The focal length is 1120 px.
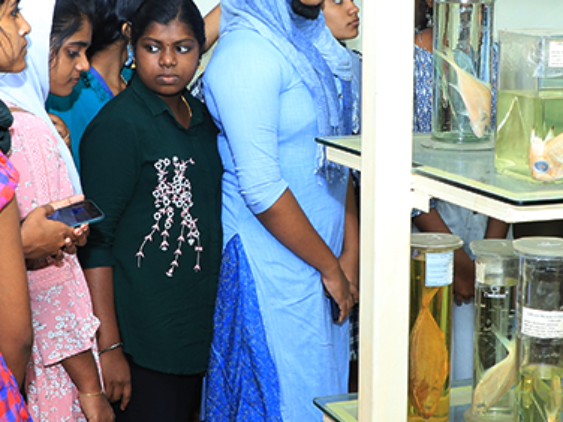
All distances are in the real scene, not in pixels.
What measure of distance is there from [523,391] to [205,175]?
3.69 feet

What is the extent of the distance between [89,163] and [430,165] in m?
1.07

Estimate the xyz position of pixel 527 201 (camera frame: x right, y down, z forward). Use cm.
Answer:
(28, -1, 129)

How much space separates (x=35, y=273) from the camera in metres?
2.04

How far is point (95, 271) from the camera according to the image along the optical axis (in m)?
2.31

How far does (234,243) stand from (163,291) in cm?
18

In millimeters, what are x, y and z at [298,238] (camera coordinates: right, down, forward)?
(35, 57, 2345)

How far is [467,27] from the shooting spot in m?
1.59

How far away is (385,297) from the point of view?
4.73ft

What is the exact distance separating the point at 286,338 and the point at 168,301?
0.87 ft

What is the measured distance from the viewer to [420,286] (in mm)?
1626

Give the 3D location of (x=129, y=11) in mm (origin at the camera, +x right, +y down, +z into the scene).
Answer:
(-403, -531, 2944)

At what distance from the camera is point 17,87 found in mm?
2467

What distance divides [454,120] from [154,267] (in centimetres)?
98

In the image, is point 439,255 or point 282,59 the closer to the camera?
point 439,255

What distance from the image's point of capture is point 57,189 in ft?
6.96

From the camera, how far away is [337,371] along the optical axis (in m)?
2.49

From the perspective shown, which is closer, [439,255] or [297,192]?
[439,255]

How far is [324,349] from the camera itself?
2.44m

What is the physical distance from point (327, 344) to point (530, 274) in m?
1.00

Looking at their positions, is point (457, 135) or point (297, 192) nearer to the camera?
point (457, 135)
